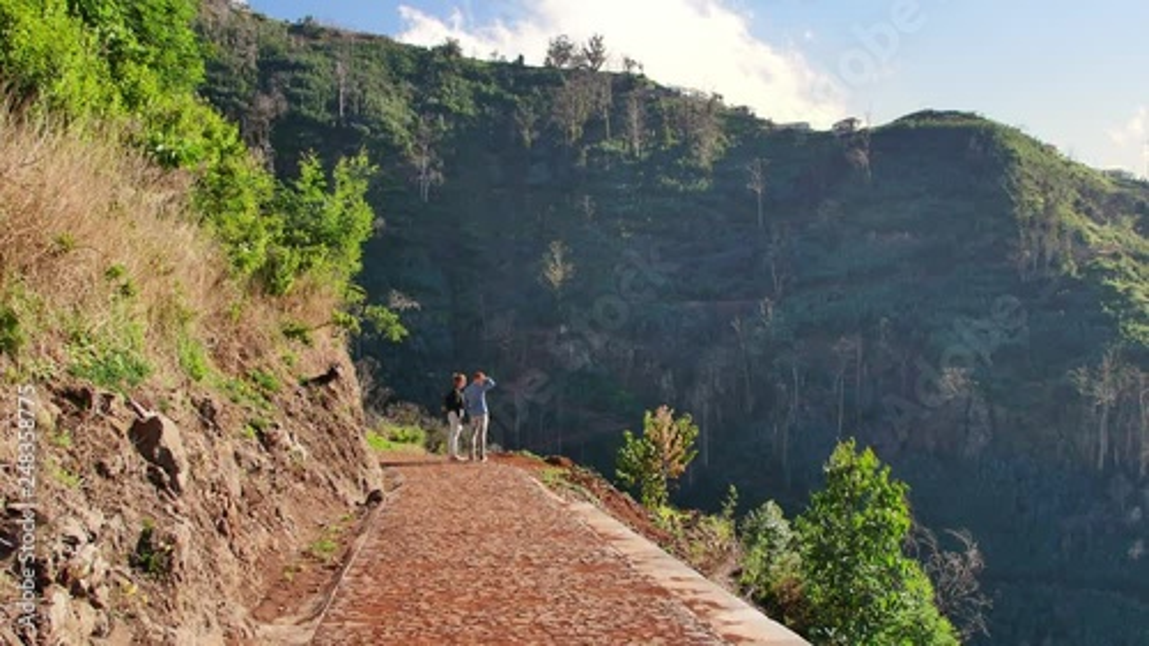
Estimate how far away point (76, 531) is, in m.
3.74
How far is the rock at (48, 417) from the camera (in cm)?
428.5
